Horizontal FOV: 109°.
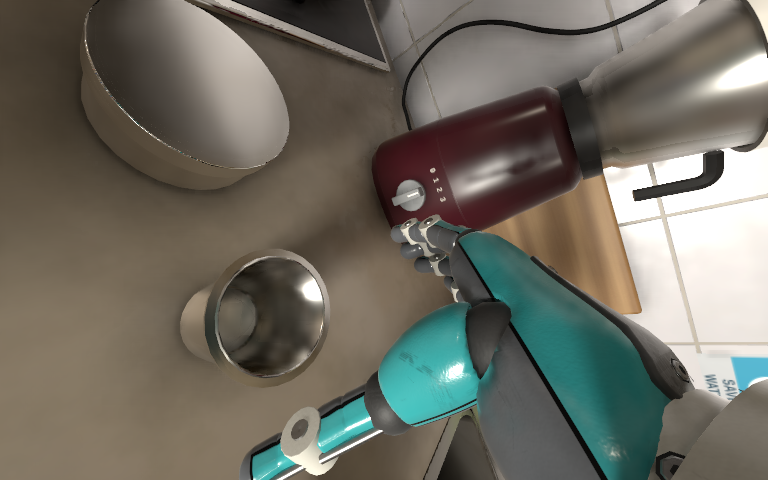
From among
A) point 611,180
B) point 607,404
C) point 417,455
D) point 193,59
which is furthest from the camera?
point 611,180

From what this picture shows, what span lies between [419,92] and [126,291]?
1.674 feet

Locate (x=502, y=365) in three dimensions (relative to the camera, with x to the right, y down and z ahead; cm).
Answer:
(2.0, 2.2, 4.7)

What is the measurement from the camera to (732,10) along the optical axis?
0.688 feet

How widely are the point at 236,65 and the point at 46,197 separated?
0.13 metres

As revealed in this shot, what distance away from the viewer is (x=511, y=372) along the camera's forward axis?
0.149 feet

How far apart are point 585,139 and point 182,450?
40.7 centimetres

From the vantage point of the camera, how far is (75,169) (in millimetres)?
159

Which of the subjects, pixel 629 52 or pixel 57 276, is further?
pixel 629 52

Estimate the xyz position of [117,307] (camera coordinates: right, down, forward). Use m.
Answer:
(-0.153, 0.039, 0.159)

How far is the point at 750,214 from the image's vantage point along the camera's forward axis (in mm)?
343

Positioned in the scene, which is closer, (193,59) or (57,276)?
(57,276)

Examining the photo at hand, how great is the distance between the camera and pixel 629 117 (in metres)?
0.25

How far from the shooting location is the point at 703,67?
0.22m

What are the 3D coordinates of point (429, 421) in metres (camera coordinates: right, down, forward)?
(0.010, 0.039, 0.060)

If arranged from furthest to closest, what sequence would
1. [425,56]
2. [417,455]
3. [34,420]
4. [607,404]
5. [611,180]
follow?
1. [425,56]
2. [611,180]
3. [417,455]
4. [34,420]
5. [607,404]

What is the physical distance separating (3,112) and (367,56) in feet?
1.32

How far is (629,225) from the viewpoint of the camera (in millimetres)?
408

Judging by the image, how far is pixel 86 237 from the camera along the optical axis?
0.512 ft

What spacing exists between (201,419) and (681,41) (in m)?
0.46

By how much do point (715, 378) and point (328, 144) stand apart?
64.4 centimetres

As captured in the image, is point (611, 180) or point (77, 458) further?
point (611, 180)

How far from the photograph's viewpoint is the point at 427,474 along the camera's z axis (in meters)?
0.33
